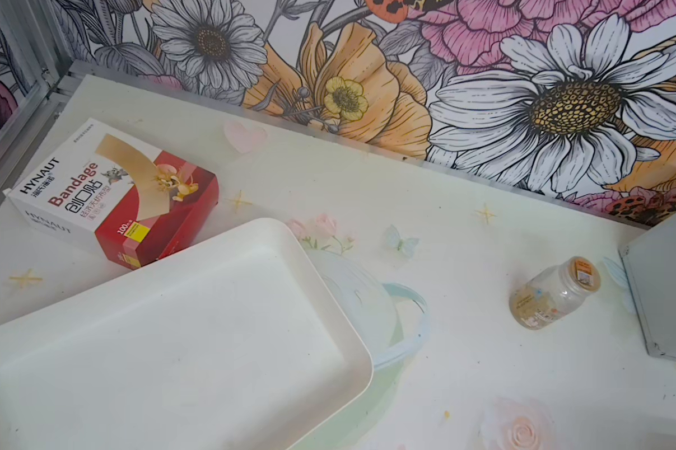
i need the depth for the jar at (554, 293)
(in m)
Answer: About 0.409 m.
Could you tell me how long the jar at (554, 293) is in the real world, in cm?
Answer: About 10.2 cm.
